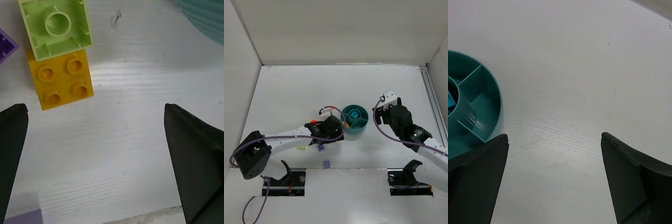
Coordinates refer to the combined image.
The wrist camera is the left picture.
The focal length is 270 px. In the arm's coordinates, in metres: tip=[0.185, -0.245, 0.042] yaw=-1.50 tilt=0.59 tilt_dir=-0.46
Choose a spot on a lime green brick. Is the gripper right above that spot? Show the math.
Lime green brick: pixel (56, 22)
Where the gripper would land: (87, 100)
Gap right in the image ~ -0.015 m
Gap up in the image ~ 0.046 m
Image right, in the arm's axes = (cos(yaw), sin(yaw)) = (cos(-1.50), sin(-1.50)) = (0.071, -0.997)
Image up, in the arm's axes = (-sin(yaw), cos(yaw)) = (0.997, 0.071)
Move = gap right * image right + gap up * image up = -0.015 * (0.071, -0.997) + 0.046 * (0.997, 0.071) = (0.045, 0.018) m
New position = tip + move = (0.185, -0.245) + (0.045, 0.018) = (0.230, -0.227) m
Length of the move = sqrt(0.045**2 + 0.018**2) = 0.048 m
Lined up (within 0.02 m)? 0.048 >= 0.02, so no
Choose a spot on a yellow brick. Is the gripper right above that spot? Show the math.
Yellow brick: pixel (60, 78)
Where the gripper would land: (87, 100)
Gap right in the image ~ -0.015 m
Gap up in the image ~ 0.015 m
Image right, in the arm's axes = (cos(yaw), sin(yaw)) = (cos(-1.50), sin(-1.50)) = (0.071, -0.997)
Image up, in the arm's axes = (-sin(yaw), cos(yaw)) = (0.997, 0.071)
Move = gap right * image right + gap up * image up = -0.015 * (0.071, -0.997) + 0.015 * (0.997, 0.071) = (0.014, 0.016) m
New position = tip + move = (0.185, -0.245) + (0.014, 0.016) = (0.199, -0.229) m
Length of the move = sqrt(0.014**2 + 0.016**2) = 0.021 m
Lined up (within 0.02 m)? 0.021 >= 0.02, so no
